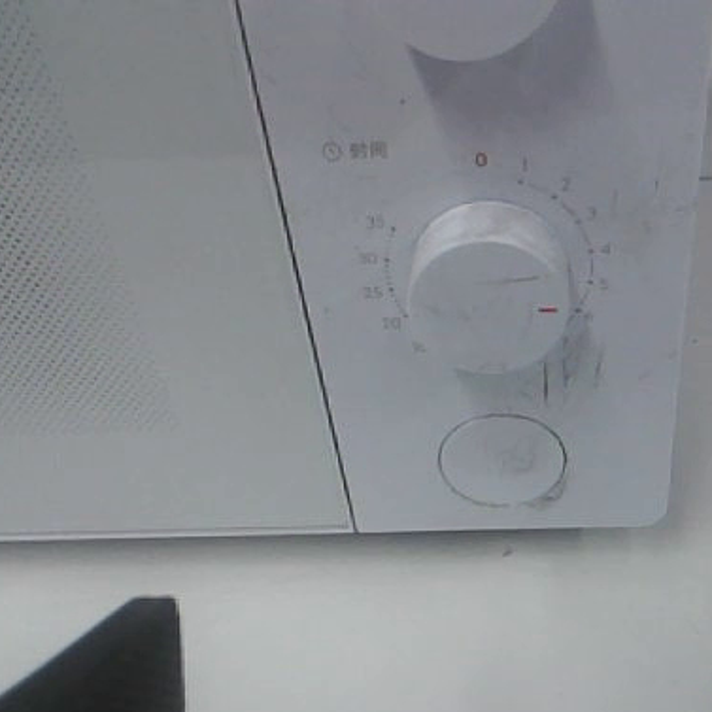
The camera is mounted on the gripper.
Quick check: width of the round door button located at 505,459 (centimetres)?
3.5 cm
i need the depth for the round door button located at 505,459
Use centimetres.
26.0 cm
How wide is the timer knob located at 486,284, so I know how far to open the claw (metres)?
0.035 m
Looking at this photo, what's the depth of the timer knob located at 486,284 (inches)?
8.1 in
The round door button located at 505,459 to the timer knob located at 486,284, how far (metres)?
0.069 m
